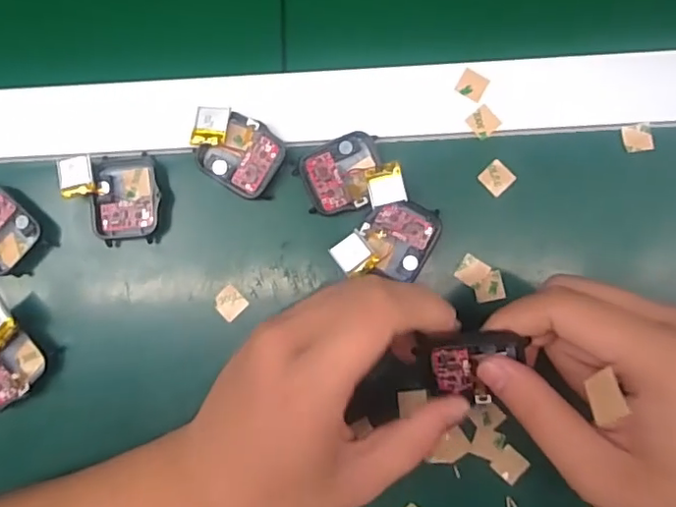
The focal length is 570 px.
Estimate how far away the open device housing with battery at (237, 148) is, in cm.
31.0
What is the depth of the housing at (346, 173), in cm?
30.3
